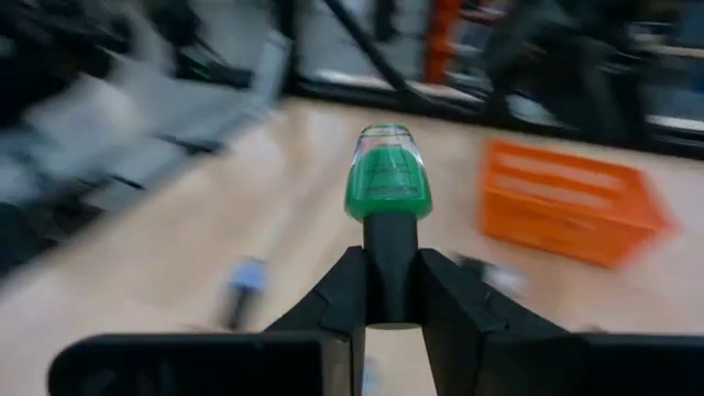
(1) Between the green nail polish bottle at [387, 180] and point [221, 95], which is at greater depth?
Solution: Point [221, 95] is further away.
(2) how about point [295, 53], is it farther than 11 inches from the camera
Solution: yes
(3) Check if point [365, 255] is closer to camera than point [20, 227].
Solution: yes
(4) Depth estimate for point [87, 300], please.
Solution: 11.0 inches or so.
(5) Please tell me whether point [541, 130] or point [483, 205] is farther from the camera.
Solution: Farther: point [541, 130]
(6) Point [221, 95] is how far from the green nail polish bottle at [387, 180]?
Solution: About 26.9 inches.
